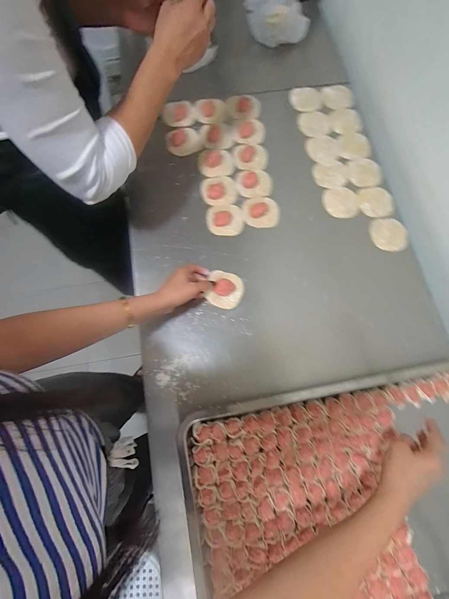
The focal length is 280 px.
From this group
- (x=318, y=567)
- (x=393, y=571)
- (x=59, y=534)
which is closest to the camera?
(x=59, y=534)

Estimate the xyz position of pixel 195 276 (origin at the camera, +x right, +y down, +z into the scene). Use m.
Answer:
(-0.058, -0.046, 0.559)

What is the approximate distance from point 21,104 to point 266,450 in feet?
1.914

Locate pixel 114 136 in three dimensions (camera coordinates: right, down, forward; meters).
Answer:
(-0.159, -0.237, 0.404)

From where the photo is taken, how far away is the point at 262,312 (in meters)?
0.570

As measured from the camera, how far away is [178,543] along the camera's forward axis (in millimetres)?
453

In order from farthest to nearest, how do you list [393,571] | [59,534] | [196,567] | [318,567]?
[393,571], [196,567], [318,567], [59,534]

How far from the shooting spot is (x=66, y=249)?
77.3 centimetres

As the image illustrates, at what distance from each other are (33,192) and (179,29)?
398mm

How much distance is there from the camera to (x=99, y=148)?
0.393 meters

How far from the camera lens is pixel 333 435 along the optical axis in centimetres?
47.1

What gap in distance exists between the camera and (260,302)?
1.890 ft

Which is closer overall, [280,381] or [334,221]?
[280,381]

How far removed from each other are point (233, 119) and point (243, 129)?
0.040 m

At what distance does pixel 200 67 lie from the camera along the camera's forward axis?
27.98 inches

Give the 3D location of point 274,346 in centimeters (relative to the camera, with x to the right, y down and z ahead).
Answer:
(9.9, 9.4, 55.9)

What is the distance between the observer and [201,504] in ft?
1.457

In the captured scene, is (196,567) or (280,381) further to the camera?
(280,381)

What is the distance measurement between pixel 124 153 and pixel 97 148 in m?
0.040

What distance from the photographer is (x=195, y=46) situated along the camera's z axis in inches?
17.51

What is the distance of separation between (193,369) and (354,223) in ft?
1.540

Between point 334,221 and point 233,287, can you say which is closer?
point 233,287

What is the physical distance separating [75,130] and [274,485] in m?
0.598
